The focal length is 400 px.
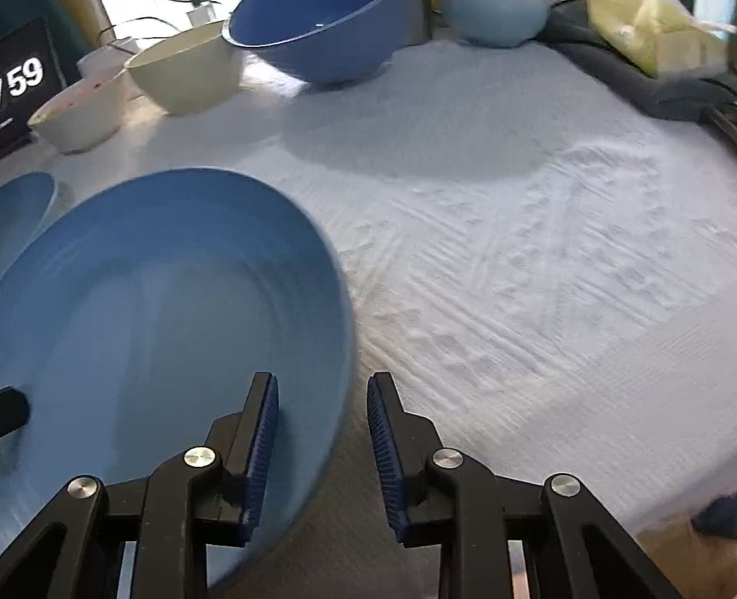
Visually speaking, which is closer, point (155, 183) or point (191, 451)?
point (191, 451)

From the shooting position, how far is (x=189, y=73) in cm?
25.9

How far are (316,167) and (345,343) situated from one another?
138 millimetres

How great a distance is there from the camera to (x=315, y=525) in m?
0.108

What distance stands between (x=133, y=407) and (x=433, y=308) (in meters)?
0.127

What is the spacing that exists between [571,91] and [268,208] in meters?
0.258

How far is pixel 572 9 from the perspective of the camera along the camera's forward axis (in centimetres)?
28.6

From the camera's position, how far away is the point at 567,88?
253 mm

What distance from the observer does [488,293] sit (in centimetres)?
15.3

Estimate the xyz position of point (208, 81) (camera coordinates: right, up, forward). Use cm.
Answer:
(-13.0, 18.4, 27.5)

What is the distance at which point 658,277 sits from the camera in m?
0.145

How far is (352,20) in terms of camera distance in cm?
20.2

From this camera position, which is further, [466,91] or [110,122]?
[110,122]

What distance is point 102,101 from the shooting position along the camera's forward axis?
265mm

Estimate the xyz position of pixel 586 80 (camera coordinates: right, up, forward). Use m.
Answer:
(0.193, 0.180, 0.261)

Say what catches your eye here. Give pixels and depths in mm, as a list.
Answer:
- bench (551, 245): 163 mm

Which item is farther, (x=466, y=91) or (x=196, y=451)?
(x=466, y=91)

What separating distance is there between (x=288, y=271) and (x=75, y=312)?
11.9cm
